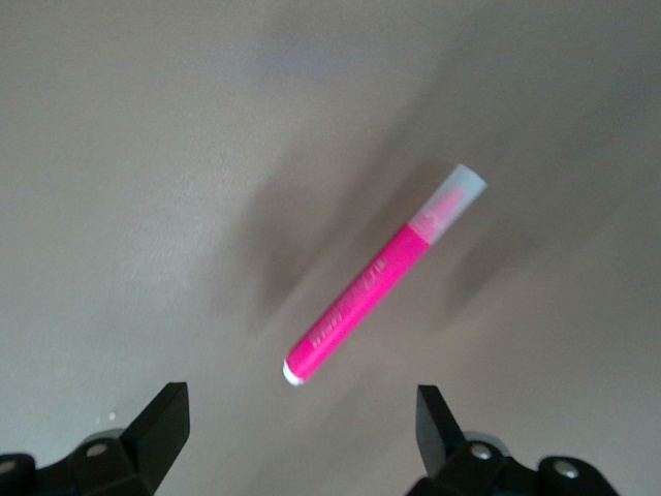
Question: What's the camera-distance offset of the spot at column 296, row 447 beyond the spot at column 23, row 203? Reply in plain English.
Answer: Something like 49 mm.

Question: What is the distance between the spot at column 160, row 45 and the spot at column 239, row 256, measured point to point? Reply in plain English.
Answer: Around 96 mm, point to point.

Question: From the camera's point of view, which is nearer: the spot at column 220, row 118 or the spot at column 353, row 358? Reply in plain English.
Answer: The spot at column 220, row 118 sits closer.

